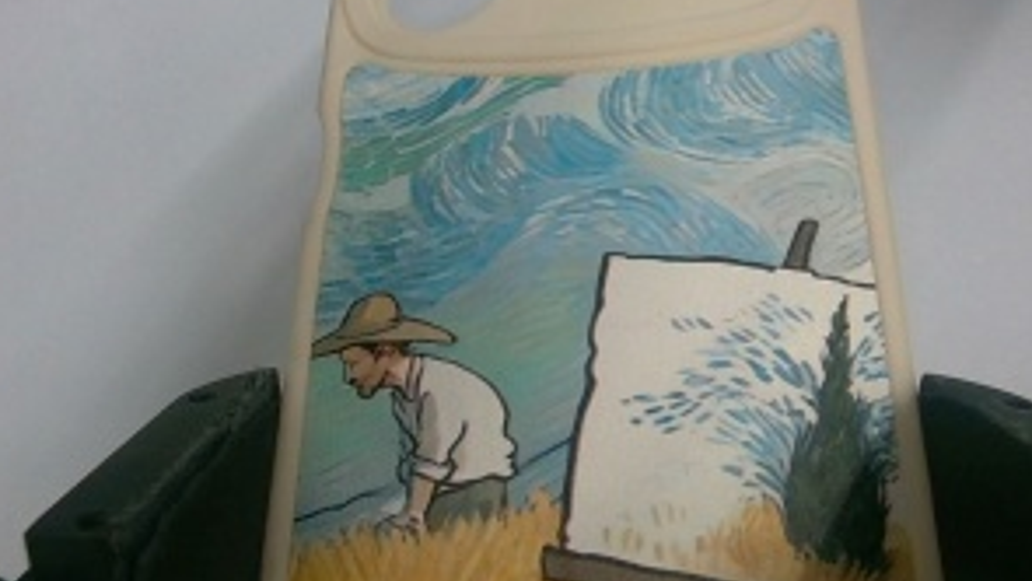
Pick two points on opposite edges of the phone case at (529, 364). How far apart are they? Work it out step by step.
Physical size: about 6.7 cm
Edge pixels: (288, 364), (907, 364)
Size in pixels = 907 - 288 = 619 px
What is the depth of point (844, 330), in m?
0.081
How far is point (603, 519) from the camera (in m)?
0.075
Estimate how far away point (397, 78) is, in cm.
9.5
